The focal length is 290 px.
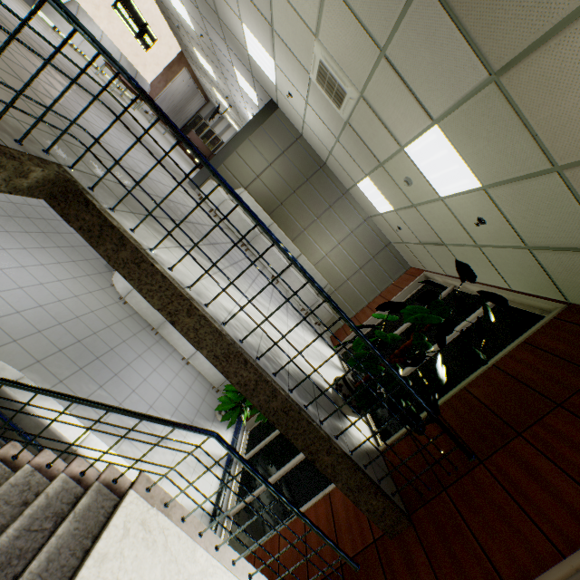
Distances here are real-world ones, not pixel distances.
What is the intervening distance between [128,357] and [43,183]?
208 inches

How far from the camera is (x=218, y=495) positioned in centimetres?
599

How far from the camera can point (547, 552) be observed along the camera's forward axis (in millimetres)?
2291

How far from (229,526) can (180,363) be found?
4.07 m

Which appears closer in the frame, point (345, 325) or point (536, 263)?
point (536, 263)

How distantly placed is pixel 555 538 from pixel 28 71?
750 centimetres

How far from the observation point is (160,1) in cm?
1013

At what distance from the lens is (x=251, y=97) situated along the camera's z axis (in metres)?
9.59

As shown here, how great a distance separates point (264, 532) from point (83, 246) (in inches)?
336

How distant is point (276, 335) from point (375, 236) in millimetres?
5651

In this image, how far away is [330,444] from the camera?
298 centimetres

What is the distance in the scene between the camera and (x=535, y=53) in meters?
2.12

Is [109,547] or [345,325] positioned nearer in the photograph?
[109,547]

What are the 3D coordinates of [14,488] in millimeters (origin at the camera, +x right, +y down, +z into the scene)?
(-2492, 1797, 2619)

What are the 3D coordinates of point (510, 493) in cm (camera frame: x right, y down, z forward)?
(210, 193, 275)

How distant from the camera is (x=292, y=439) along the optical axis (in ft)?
9.74

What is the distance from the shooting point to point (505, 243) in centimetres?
409

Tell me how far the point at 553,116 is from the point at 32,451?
6.15 m

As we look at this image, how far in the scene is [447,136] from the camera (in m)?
3.48

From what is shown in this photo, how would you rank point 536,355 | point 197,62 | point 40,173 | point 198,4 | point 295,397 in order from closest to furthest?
1. point 40,173
2. point 295,397
3. point 536,355
4. point 198,4
5. point 197,62

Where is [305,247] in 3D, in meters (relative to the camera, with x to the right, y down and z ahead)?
(0.47, -1.26, 8.67)

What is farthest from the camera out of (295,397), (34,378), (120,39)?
(120,39)

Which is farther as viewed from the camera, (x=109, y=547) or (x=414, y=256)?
(x=414, y=256)
